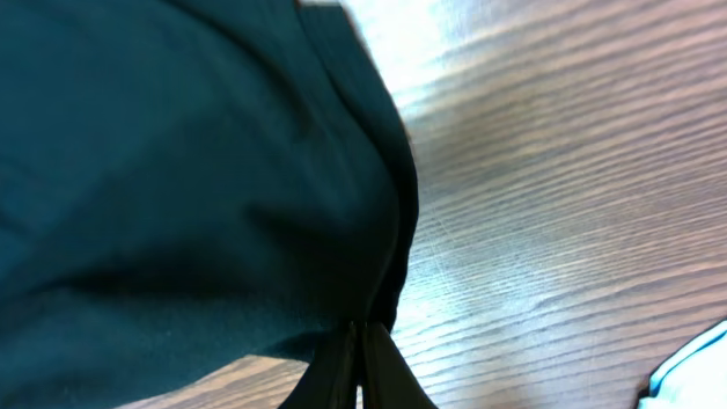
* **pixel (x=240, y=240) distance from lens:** 25.6 centimetres
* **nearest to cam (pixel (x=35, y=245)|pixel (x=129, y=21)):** pixel (x=129, y=21)
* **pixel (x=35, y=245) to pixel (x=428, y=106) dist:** 29.9 centimetres
